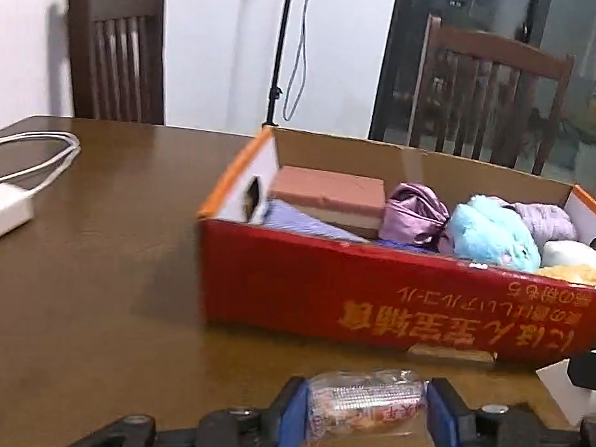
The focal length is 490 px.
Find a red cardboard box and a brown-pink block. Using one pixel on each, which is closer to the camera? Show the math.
Red cardboard box: at (411, 309), depth ≈ 28.1 cm
Brown-pink block: at (330, 195), depth ≈ 41.4 cm
Depths: 28.1 < 41.4
Closer to the camera: red cardboard box
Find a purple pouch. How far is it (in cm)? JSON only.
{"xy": [414, 215], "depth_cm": 40.7}
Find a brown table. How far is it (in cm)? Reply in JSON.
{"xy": [48, 331], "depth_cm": 24.8}
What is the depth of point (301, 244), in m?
0.257
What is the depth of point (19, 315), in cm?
25.1
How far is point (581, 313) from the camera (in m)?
0.286
